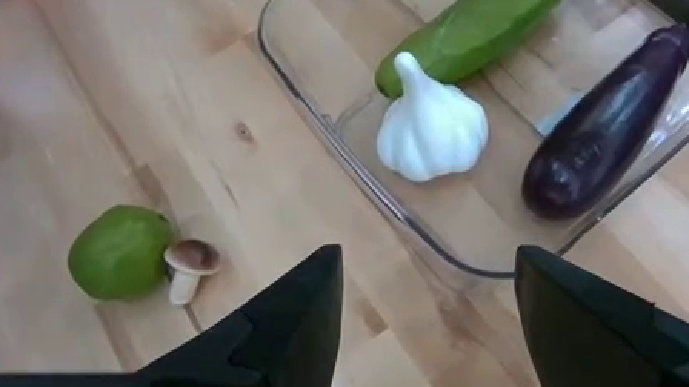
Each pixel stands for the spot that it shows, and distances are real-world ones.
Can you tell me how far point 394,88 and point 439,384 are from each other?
0.17m

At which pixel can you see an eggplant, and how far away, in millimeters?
(605, 120), 251 millimeters

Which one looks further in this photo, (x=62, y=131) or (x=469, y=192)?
(x=62, y=131)

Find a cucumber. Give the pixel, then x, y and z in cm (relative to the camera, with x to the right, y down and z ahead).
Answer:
(489,8), at (8.5, -10.8, 28.2)

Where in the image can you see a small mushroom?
(188,263)

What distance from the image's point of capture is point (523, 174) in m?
0.29

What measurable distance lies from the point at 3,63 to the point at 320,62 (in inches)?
9.17

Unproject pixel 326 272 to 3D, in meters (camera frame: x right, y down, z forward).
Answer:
(-0.003, 0.014, 0.091)

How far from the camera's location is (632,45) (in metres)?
0.31

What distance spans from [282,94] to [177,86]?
0.242 ft

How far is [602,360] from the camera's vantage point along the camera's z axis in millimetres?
73

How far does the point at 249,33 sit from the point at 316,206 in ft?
0.47

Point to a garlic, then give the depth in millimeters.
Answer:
[429,132], 253 millimeters

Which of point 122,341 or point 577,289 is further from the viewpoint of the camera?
point 122,341

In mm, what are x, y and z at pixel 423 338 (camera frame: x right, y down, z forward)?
(43, 77, 263)

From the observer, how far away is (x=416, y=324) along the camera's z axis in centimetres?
26.7

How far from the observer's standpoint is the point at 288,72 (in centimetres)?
34.1

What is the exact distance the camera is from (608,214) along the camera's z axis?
0.27m

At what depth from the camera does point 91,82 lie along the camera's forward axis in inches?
14.32

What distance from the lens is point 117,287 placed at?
0.27 m

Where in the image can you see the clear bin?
(308,60)

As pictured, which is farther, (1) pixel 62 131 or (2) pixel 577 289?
(1) pixel 62 131
